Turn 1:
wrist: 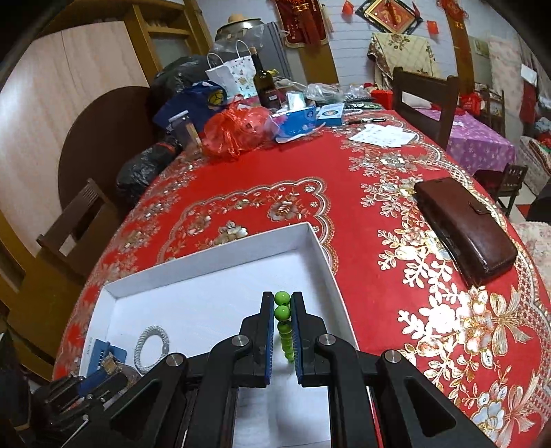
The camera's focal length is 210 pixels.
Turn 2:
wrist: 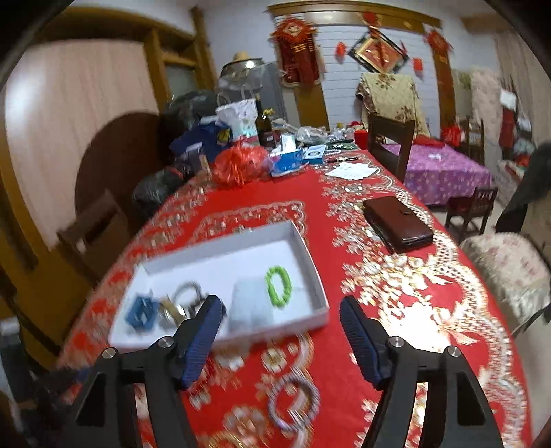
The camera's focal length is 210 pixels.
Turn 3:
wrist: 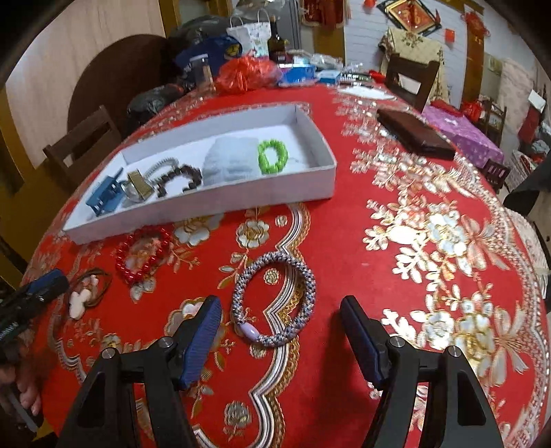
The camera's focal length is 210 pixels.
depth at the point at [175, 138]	30.4 centimetres
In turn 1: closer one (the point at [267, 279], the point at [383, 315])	the point at [383, 315]
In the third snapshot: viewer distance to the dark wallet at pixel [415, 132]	23.8 centimetres
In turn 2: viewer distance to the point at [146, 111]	122.5 centimetres
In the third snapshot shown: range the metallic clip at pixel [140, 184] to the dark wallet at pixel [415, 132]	38.9 centimetres
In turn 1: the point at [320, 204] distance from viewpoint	29.2 centimetres
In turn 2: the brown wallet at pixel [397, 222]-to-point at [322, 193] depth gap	18.7 centimetres
